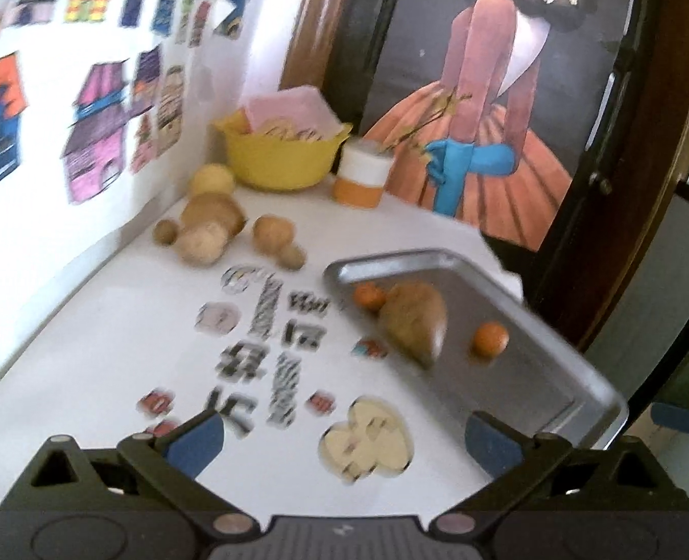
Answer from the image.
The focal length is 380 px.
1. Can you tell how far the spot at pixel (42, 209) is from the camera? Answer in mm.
195 millimeters
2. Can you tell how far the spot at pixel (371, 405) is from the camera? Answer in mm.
253 millimeters
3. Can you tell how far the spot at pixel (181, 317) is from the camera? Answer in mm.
280 millimeters
